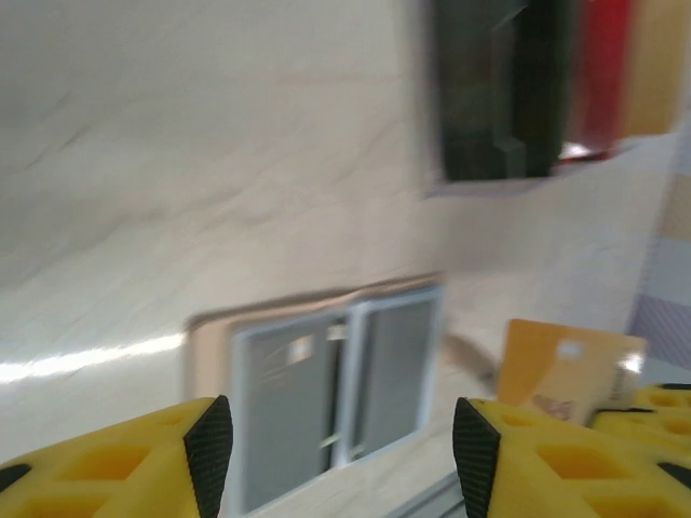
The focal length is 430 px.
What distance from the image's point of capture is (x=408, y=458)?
0.286 metres

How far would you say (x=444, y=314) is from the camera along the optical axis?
0.269m

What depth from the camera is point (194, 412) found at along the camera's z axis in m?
0.080

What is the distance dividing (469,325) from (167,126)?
0.759 ft

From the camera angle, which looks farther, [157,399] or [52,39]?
[157,399]

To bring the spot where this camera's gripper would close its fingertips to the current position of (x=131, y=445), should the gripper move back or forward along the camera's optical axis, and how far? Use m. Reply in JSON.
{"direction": "back", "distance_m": 0.024}

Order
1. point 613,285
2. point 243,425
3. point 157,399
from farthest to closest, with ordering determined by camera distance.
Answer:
point 613,285 → point 243,425 → point 157,399

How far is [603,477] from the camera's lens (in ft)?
0.210

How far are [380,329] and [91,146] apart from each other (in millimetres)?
153

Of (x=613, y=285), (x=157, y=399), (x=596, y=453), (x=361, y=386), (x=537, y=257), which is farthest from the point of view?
(x=613, y=285)

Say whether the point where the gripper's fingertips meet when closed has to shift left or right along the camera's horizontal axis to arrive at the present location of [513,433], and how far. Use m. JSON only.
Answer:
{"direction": "right", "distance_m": 0.029}

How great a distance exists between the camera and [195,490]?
73 millimetres

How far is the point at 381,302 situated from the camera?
219mm

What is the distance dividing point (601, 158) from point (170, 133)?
0.209 meters

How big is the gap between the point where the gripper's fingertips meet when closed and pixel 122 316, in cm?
9.1

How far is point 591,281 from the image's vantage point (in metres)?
0.431

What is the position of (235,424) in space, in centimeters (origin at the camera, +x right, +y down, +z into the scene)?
(-4.3, 6.8, 17.6)

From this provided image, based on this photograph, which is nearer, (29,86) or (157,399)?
(29,86)

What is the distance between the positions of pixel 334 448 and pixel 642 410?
0.142 m

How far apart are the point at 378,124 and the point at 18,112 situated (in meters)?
0.135

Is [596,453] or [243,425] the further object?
[243,425]

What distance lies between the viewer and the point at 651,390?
19.1cm

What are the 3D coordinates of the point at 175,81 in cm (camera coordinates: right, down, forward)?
(-5.3, -5.8, 13.5)

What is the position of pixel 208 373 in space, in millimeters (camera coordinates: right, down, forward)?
(-52, 46, 169)

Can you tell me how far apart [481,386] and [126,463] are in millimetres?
304

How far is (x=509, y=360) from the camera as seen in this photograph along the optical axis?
19.3cm

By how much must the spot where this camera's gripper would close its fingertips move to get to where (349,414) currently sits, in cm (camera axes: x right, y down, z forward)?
(0.4, 4.5, 12.7)
